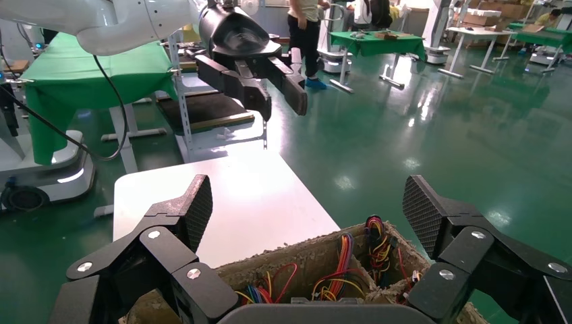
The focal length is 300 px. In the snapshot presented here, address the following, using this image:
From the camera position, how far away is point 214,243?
0.758 meters

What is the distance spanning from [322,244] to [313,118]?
8.423ft

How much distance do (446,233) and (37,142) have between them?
160.2 cm

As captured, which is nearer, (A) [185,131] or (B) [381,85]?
(A) [185,131]

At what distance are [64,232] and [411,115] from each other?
2.996 metres

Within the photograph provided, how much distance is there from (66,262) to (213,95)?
1.347 m

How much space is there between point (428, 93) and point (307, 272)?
3.697m

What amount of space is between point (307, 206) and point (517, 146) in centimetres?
257.6

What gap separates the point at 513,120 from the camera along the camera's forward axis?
296.6 cm

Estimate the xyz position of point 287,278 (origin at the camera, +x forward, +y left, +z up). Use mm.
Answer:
(416, 1, -160)

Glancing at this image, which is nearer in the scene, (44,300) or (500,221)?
(44,300)

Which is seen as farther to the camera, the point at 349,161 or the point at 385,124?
the point at 385,124

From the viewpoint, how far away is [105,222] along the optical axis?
163.9cm

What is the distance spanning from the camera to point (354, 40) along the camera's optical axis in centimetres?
323.5

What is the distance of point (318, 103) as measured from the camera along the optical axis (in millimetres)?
3229

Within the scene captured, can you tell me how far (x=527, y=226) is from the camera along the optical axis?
5.773 feet

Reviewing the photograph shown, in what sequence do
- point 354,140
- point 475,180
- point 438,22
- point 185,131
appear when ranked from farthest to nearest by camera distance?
point 438,22 → point 354,140 → point 475,180 → point 185,131

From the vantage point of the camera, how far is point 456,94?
3555 mm

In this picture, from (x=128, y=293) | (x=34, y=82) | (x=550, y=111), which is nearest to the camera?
(x=128, y=293)

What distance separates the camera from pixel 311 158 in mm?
2299

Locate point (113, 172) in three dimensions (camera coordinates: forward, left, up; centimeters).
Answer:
(204.3, 121.8, -5.0)

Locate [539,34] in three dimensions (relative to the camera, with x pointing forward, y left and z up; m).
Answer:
(4.572, -3.949, 2.046)

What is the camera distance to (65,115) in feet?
4.138
